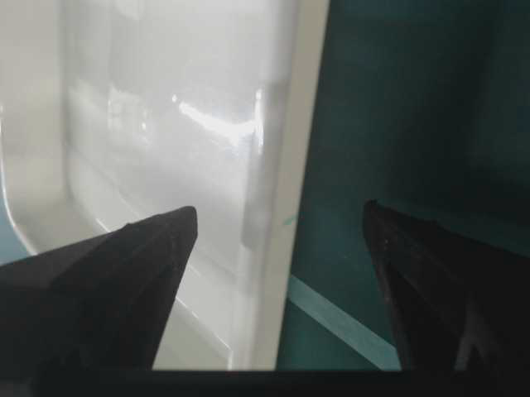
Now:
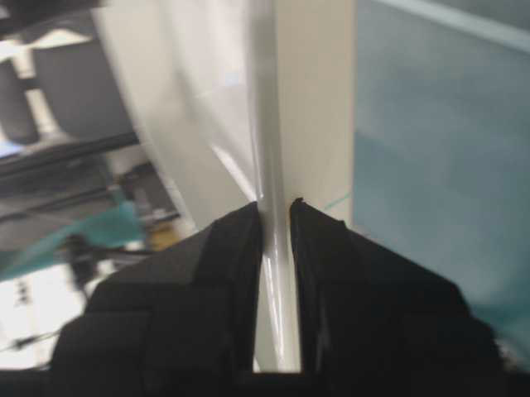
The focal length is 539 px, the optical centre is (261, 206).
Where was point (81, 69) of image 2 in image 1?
out of view
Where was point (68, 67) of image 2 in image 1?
out of view
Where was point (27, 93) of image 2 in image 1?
out of view
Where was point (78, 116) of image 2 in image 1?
out of view
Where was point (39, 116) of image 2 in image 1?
out of view
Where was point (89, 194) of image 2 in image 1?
out of view
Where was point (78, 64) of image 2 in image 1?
out of view
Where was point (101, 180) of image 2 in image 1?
out of view
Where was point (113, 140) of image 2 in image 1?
out of view
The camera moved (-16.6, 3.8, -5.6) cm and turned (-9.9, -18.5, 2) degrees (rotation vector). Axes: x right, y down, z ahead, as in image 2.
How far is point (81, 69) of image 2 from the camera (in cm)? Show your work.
Match in image 1: out of view, so can't triangulate
Estimated depth ≈ 172.7 cm
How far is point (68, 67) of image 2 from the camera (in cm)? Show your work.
Match in image 1: out of view, so can't triangulate
Estimated depth ≈ 170.0 cm
